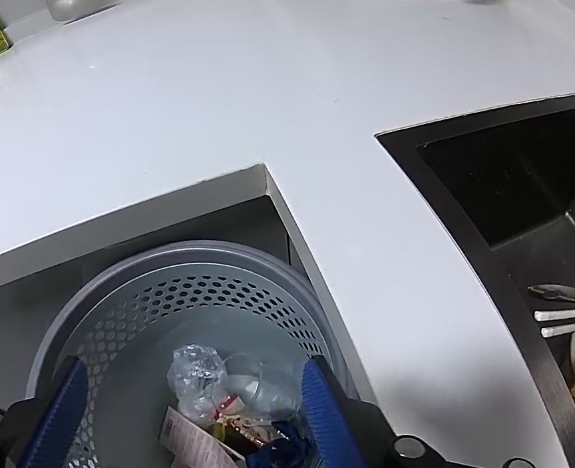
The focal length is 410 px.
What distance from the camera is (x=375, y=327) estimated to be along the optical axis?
22.7 cm

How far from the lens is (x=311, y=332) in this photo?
0.332m

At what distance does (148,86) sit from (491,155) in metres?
0.362

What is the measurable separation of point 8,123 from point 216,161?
301 mm

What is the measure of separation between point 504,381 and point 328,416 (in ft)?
0.520

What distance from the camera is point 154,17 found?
1.808 ft

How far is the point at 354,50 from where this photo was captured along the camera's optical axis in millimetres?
429

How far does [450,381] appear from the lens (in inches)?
8.05

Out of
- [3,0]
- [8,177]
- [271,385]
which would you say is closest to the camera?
[8,177]

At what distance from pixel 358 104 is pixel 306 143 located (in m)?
0.076

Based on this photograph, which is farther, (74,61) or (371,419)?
(74,61)

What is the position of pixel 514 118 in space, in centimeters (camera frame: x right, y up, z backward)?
(22.8, 11.5, -34.9)

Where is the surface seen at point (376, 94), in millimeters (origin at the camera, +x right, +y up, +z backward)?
(89, 132, -370)

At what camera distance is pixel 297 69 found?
404 mm

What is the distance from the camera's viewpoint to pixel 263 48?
44.2 centimetres

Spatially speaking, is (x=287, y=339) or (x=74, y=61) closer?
(x=287, y=339)

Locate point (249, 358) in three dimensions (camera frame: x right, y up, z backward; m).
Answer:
(-0.041, -0.145, -0.464)

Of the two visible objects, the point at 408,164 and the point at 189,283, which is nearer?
the point at 408,164

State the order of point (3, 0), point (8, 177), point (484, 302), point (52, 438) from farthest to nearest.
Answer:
point (3, 0) → point (8, 177) → point (484, 302) → point (52, 438)

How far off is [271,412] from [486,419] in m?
0.327

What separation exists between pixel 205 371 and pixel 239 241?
174 millimetres

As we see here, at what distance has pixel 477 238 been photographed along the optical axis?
26.3cm

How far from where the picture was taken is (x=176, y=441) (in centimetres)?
44.7
